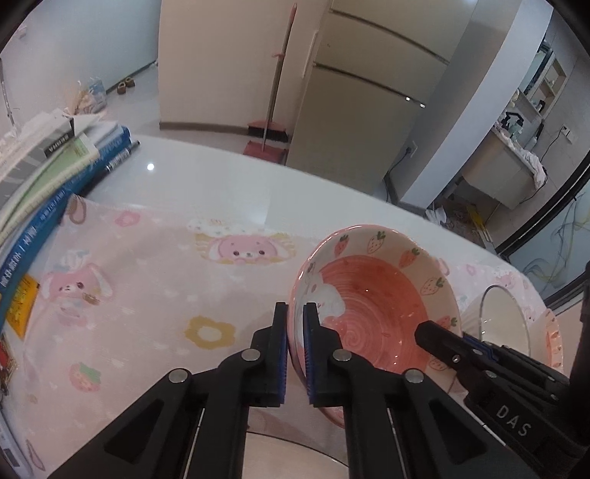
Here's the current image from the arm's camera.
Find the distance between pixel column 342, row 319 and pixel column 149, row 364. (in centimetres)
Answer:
14
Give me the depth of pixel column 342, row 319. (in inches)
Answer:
6
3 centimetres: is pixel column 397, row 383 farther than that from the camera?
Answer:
yes
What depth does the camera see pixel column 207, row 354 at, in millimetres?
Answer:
142
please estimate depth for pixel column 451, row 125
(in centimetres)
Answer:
92
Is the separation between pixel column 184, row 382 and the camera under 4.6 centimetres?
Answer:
no
